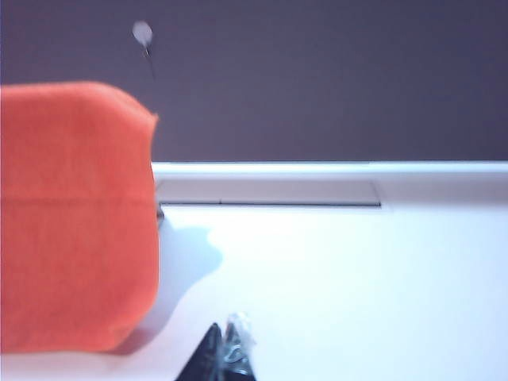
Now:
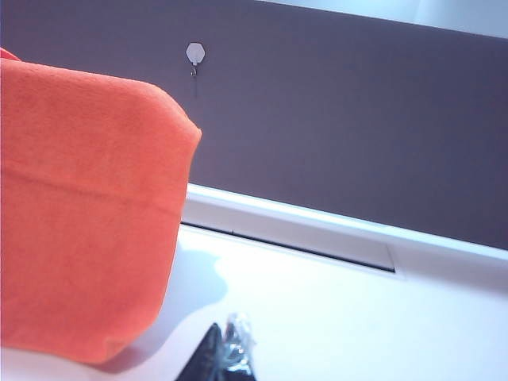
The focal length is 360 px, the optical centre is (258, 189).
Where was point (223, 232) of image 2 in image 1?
[211, 203]
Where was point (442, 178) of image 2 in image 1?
[414, 105]
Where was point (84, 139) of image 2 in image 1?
[42, 151]
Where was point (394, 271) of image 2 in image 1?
[380, 205]
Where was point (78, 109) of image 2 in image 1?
[29, 123]
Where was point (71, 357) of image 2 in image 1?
[86, 350]
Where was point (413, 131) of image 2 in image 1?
[376, 64]
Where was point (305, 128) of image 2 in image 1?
[270, 85]
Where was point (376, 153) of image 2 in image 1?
[345, 94]
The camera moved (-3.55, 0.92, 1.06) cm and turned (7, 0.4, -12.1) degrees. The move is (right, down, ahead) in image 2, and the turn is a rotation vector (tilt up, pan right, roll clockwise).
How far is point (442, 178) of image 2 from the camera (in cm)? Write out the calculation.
In image 1: (414, 105)
Lens distortion: small
Corrected for the turn = (414, 105) rotated by (-7, -0.4, 12.1) degrees = (418, 184)
Parallax in x = 418 − 442 = -24 px
Pixels from centre = 418 − 258 = 160 px
Depth = (focal length × move right − pixels from centre × move ahead) / parallax = (360 × (-3.55) − 160 × 1.06) / (-24) = (-1278 − 169.6) / (-24) = -1447.6 / (-24) = 60.3 cm
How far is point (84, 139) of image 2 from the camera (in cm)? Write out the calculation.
In image 1: (42, 151)
Lens distortion: small
Corrected for the turn = (42, 151) rotated by (-7, -0.4, 12.1) degrees = (49, 150)
Parallax in x = 49 − 84 = -35 px
Pixels from centre = 49 − 258 = -209 px
Depth = (focal length × move right − pixels from centre × move ahead) / parallax = (360 × (-3.55) − (-209) × 1.06) / (-35) = (-1278 − (-221.54)) / (-35) = -1056.46 / (-35) = 30.2 cm
